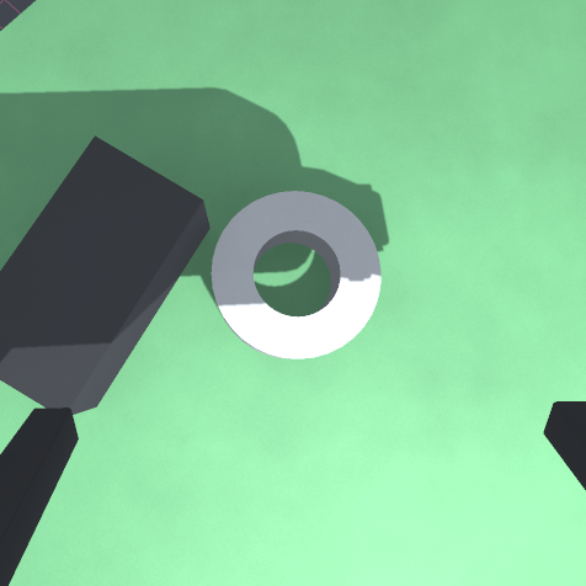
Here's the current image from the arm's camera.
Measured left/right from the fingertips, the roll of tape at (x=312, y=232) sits 0.7 cm to the right.
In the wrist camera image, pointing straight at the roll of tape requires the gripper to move up.
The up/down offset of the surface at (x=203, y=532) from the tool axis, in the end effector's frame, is 8.6 cm down.
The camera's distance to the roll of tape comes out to 17.5 cm.
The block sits 8.9 cm from the gripper's fingertips.
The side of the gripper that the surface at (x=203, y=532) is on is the left.
